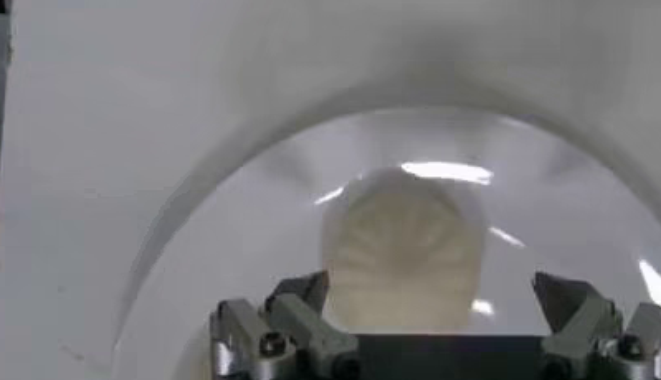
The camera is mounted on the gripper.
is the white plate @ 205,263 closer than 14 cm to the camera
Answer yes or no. no
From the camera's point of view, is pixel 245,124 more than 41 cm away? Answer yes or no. no
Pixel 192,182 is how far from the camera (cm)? 29.9
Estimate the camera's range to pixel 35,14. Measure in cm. 30.4
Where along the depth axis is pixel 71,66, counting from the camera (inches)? 11.9
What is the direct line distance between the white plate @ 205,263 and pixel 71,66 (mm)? 127
